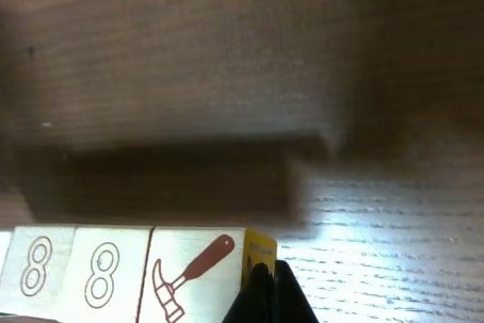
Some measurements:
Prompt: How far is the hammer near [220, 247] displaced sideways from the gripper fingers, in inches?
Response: 0.5 inches left

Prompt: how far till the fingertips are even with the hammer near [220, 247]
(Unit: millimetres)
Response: 7 millimetres

